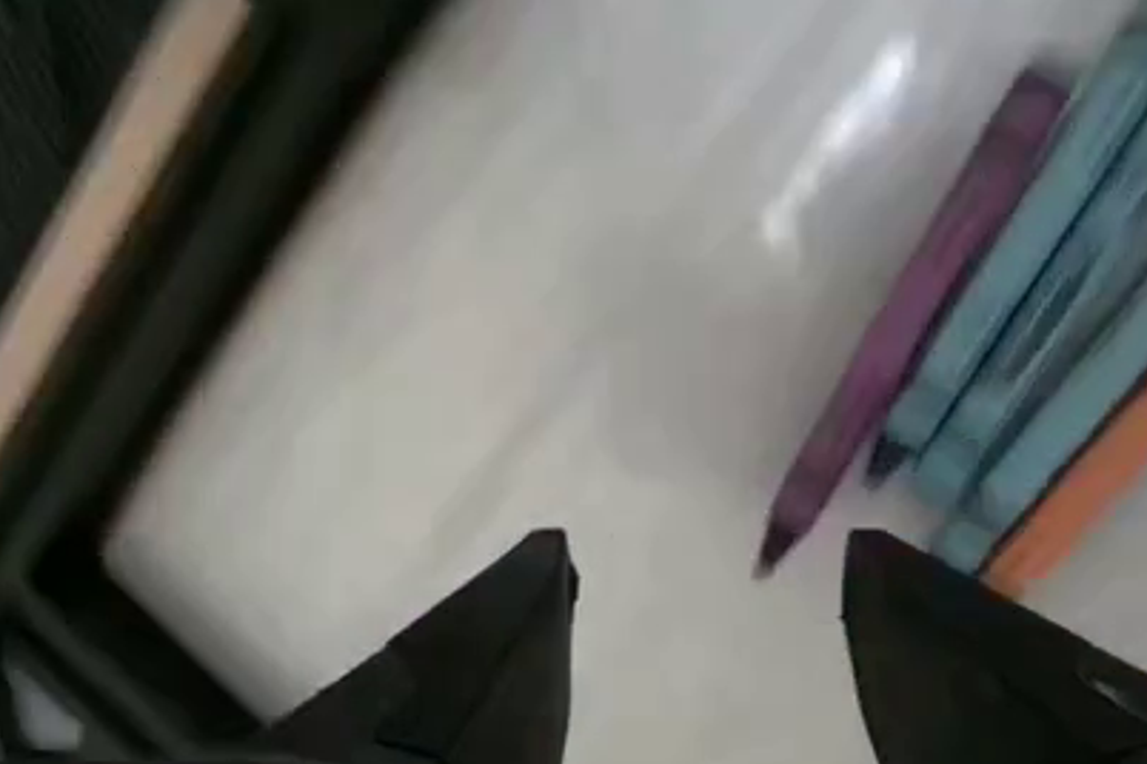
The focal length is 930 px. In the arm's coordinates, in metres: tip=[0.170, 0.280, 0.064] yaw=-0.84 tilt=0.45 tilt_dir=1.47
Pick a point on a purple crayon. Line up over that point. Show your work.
Purple crayon: pixel (1002, 161)
Where the gripper would land: (773, 520)
Offset right in the image ~ 0.035 m
Offset up in the image ~ 0.057 m
Image right, in the arm's axes = (cos(yaw), sin(yaw)) = (cos(-0.84), sin(-0.84)) = (0.667, -0.745)
Image up, in the arm's axes = (-sin(yaw), cos(yaw)) = (0.745, 0.667)
Move = offset right * image right + offset up * image up = 0.035 * (0.667, -0.745) + 0.057 * (0.745, 0.667) = (0.066, 0.012) m
Goal = tip + move = (0.170, 0.280) + (0.066, 0.012) = (0.236, 0.292) m
Distance to move = sqrt(0.066**2 + 0.012**2) = 0.067 m
Lined up already (within 0.02 m)? 0.067 >= 0.02, so no
